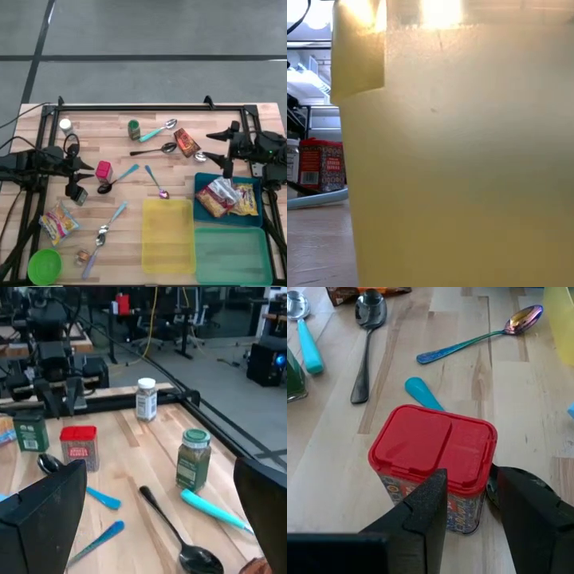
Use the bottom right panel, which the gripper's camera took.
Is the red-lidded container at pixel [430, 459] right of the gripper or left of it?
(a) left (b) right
a

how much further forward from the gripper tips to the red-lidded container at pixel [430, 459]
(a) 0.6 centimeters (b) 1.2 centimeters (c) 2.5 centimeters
c

